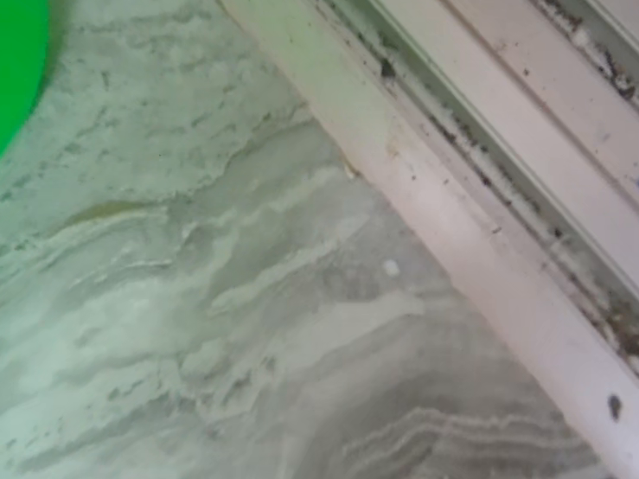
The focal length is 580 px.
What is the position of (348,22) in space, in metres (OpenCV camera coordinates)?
(0.005, -0.043, 0.132)

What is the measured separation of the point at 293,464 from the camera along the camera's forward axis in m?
0.10

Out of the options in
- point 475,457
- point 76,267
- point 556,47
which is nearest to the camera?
point 475,457

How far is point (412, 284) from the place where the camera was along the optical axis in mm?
101

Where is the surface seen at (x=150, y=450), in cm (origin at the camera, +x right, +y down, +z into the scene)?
(-3.4, 3.9, 10.9)

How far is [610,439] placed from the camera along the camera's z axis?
0.11 m

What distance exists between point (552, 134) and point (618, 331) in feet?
0.12

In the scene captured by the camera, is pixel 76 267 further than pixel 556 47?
No

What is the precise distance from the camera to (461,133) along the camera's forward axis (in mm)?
125

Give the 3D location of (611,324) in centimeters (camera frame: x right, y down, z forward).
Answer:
(5.6, 1.6, 11.7)

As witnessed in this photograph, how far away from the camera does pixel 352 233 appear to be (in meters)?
0.10

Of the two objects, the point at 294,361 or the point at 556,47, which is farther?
the point at 556,47

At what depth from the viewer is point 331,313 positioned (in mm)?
104

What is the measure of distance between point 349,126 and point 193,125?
0.105 ft

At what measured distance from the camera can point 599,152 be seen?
14.2 cm

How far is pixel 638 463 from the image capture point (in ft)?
0.35

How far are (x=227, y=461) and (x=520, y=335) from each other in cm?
6.0

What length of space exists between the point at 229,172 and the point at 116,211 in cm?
2.5

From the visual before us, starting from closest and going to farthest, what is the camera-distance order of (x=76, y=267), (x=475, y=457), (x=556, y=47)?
1. (x=475, y=457)
2. (x=76, y=267)
3. (x=556, y=47)

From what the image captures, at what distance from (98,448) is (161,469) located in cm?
1.5

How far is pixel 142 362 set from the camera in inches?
4.38

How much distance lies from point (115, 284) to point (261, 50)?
0.167 feet
